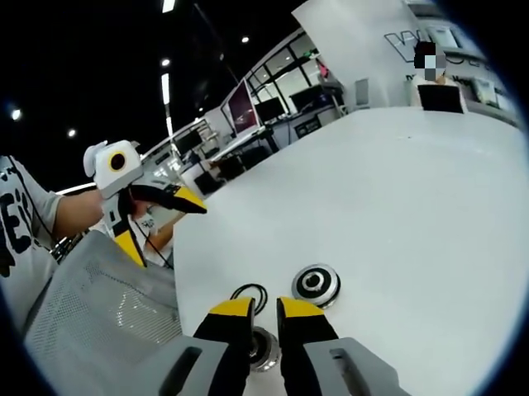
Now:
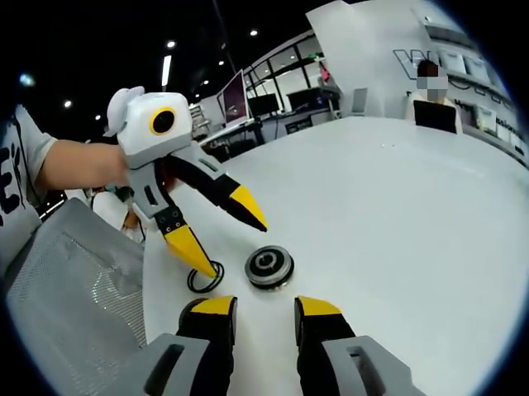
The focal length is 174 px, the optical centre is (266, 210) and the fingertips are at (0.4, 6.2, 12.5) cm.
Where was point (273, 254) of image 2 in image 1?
[319, 274]
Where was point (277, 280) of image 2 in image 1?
[325, 300]
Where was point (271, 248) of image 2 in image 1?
[316, 267]
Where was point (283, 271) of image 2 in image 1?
[330, 291]
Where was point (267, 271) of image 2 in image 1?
[315, 292]
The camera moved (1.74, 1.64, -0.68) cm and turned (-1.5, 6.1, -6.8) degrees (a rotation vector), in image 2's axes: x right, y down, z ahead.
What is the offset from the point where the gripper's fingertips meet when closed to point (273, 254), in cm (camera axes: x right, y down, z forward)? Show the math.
Same point in image 1: (319, 274)
Lens distortion: too large to triangulate
Depth by eye ~ 15.2 cm
Right of the camera = (x - centre x) * depth / focal length = (273 - 266) * 15.2 / 174 = 0.6 cm
Down from the camera = (y - centre y) * depth / focal length = (254 - 210) * 15.2 / 174 = 3.8 cm
Offset = (right, down, depth) - fingertips = (0.6, 3.8, 15.2) - (0.4, 6.2, 12.5) = (0.2, -2.4, 2.7) cm
If I closed now, would that point be between the fingertips? no
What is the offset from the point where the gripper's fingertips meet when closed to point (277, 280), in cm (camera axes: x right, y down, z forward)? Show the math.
Same point in image 1: (325, 300)
Lens distortion: too large to triangulate
Depth by eye ~ 13.3 cm
Right of the camera ~ 0.9 cm
Down from the camera ~ 5.6 cm
Offset = (right, down, depth) - fingertips = (0.9, 5.6, 13.3) - (0.4, 6.2, 12.5) = (0.5, -0.6, 0.8) cm
If I closed now, would that point be between the fingertips? maybe
